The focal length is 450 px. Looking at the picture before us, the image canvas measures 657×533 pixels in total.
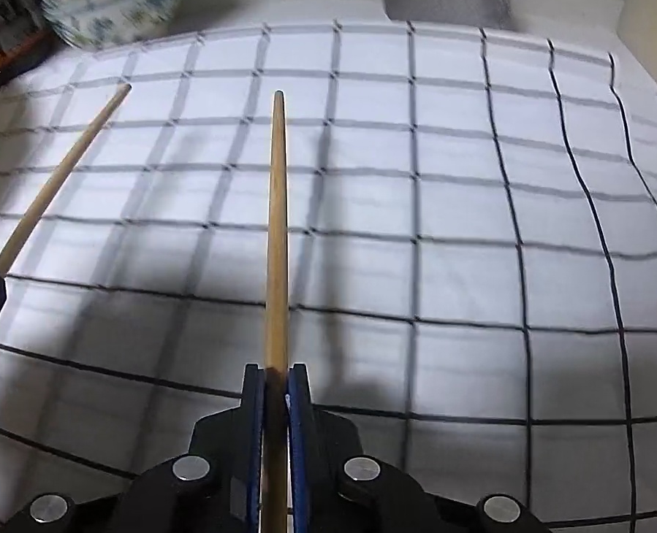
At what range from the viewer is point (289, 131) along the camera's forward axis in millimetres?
240

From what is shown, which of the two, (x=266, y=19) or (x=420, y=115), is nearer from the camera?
(x=420, y=115)

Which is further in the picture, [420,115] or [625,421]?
[420,115]

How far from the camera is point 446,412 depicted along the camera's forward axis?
0.504 ft

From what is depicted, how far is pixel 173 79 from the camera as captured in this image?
0.262 metres

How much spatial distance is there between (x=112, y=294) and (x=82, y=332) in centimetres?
2.2

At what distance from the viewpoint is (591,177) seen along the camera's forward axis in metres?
0.214

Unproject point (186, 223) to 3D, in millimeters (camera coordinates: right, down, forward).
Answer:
(-67, -21, 205)

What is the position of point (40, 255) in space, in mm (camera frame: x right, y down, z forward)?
(-148, -7, 198)

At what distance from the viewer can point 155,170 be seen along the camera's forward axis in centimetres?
22.8

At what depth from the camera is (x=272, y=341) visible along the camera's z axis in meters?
0.130

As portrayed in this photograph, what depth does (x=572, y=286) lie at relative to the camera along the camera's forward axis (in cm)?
17.6

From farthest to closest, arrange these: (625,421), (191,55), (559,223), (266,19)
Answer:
(266,19) → (191,55) → (559,223) → (625,421)

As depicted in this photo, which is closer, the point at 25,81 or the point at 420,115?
the point at 420,115

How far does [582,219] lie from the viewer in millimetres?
196

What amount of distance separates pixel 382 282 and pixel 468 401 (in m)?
0.060

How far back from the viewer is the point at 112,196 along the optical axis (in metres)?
0.219

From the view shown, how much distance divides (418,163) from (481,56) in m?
0.101

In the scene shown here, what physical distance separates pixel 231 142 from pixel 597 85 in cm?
23.8

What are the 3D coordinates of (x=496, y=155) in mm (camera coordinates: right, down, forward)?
(91, -59, 224)

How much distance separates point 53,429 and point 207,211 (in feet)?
0.402

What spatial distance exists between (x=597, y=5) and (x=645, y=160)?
21.4cm

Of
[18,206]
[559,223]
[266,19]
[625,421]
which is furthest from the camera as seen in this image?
[266,19]
